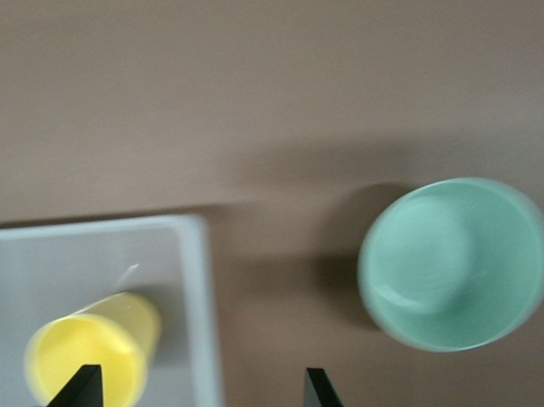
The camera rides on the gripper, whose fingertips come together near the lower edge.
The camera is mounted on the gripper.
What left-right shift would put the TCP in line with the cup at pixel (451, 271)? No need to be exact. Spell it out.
Right by nineteen centimetres

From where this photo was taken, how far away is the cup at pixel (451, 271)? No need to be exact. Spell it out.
Thirty-one centimetres

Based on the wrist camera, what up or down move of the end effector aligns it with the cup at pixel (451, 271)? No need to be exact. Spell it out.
Up by three centimetres

